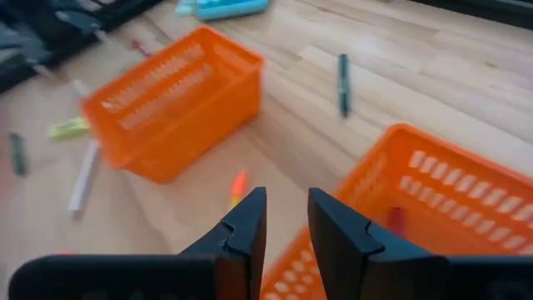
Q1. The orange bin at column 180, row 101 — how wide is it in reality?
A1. around 15.2 centimeters

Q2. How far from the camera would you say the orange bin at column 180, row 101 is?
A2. around 30.9 centimeters

